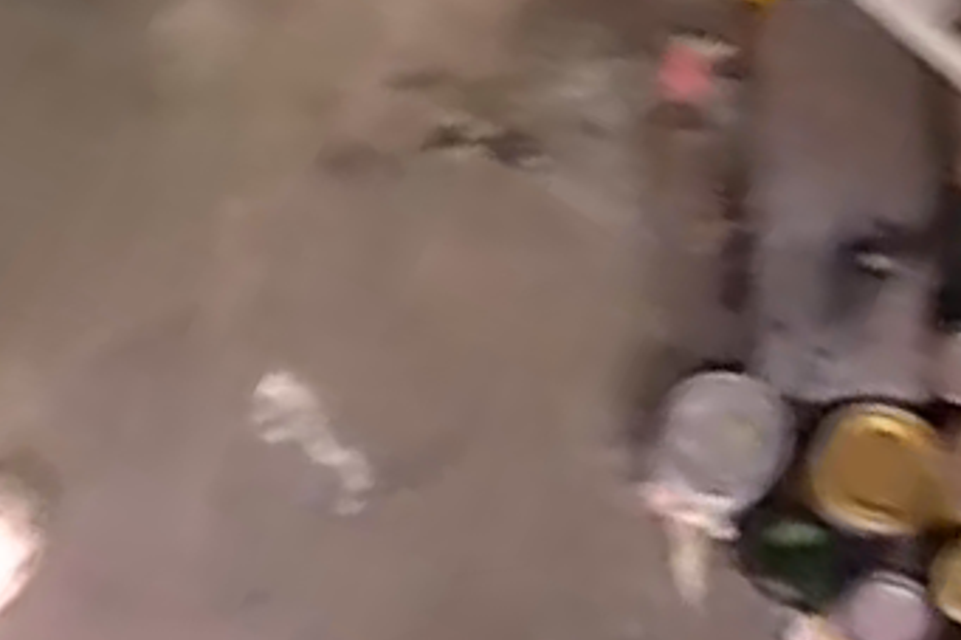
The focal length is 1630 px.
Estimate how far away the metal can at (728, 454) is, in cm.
143.4
